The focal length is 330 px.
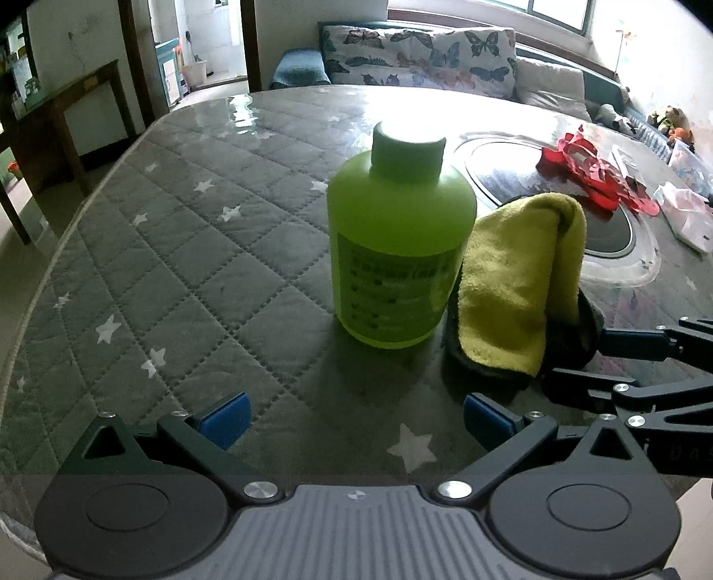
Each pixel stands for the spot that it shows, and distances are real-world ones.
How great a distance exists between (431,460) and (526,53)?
230.8 centimetres

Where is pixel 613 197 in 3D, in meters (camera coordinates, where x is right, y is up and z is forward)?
(0.328, 0.150, 0.310)

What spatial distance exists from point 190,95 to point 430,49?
2.548 metres

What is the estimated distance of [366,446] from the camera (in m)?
0.158

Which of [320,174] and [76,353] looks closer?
[76,353]

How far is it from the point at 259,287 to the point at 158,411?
10.4 centimetres

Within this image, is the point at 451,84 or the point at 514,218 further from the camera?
the point at 451,84

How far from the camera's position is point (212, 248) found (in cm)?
23.7

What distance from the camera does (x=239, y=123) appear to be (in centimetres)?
38.8

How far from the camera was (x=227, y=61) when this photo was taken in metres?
2.679

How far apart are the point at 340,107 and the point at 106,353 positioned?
0.429 meters

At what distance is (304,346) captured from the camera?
0.624 feet

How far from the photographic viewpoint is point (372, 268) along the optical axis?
0.133m

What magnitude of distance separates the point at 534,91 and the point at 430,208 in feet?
6.858

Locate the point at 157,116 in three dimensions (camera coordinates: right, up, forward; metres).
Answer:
(-1.305, 1.294, 1.578)

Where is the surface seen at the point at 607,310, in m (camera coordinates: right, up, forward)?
(0.202, 0.004, 0.212)

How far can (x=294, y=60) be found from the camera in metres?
1.088

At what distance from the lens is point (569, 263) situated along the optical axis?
0.549 feet

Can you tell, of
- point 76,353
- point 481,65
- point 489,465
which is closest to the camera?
point 489,465

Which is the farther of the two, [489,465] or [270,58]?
[270,58]

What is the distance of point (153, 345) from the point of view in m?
0.186

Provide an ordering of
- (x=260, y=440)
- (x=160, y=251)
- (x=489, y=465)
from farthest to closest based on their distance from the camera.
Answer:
(x=160, y=251), (x=260, y=440), (x=489, y=465)

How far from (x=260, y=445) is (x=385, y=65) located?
176.6cm
